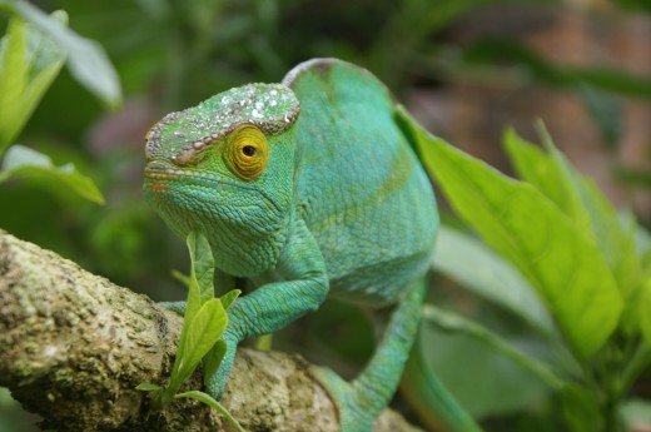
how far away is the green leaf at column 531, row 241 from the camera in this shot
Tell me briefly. 0.395 m, roughly.
